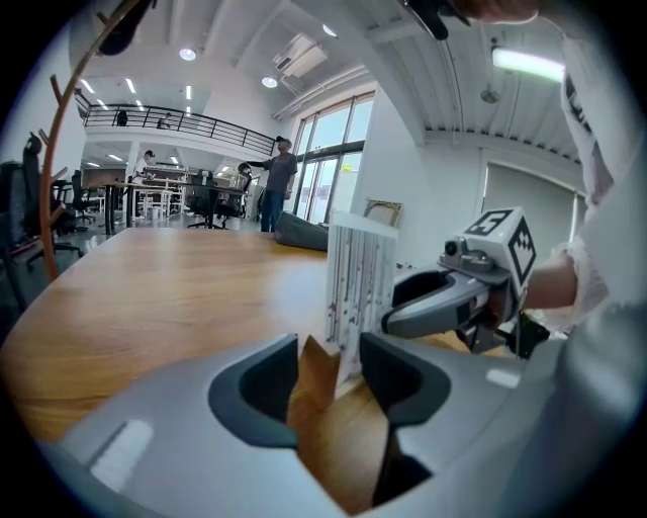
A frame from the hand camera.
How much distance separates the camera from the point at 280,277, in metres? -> 0.330 m
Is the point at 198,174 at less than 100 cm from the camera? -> No
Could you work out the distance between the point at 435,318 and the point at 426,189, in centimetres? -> 289.4 cm
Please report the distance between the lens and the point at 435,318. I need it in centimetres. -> 9.7 cm
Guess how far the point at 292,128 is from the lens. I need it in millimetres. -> 4358 mm
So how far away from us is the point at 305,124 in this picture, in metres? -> 4.438 m
